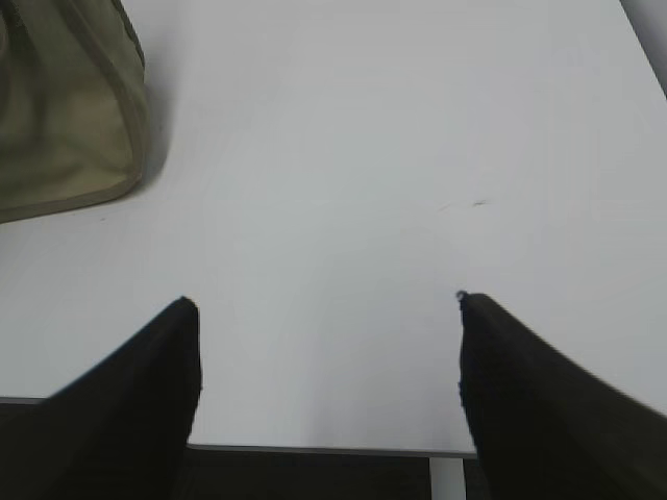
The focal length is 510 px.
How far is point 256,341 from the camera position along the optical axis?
0.34m

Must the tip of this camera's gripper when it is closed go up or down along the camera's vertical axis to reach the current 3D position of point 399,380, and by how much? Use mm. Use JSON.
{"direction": "down", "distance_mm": 69}

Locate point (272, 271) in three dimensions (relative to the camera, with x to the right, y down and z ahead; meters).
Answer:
(-0.045, 0.029, 0.365)

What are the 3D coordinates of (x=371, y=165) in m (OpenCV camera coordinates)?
(0.029, -0.054, 0.415)

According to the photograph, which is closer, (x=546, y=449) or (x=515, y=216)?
(x=546, y=449)

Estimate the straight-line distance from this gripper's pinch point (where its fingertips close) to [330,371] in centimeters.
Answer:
21.5

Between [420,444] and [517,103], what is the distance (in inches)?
11.67

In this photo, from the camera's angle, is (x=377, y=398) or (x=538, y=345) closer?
(x=538, y=345)

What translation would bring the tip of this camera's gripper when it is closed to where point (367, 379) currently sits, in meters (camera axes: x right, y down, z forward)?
(0.021, 0.068, 0.201)

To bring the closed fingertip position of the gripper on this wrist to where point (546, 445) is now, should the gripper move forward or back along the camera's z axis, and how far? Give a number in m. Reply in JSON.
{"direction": "back", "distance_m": 0.045}

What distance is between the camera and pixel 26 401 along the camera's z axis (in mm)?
322

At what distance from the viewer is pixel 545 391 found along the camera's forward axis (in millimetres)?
79

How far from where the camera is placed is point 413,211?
38.9 cm

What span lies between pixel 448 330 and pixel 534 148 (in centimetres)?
17.9

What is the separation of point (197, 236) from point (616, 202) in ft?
1.04

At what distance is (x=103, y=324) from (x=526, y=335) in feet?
1.04

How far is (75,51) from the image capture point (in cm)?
33.7

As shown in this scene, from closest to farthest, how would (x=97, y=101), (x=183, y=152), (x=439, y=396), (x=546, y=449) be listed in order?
(x=546, y=449)
(x=439, y=396)
(x=97, y=101)
(x=183, y=152)

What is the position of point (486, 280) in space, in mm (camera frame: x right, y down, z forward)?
(105, 35, 357)

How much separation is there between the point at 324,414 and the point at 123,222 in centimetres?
21.0

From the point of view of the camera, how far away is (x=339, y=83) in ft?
1.53

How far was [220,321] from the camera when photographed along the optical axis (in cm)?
34.6

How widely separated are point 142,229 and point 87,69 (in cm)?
11.7

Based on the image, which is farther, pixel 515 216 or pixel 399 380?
pixel 515 216

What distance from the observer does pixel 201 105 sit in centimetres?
45.6

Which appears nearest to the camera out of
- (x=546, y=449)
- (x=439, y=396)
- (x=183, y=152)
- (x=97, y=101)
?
(x=546, y=449)

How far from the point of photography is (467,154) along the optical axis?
41.8 cm
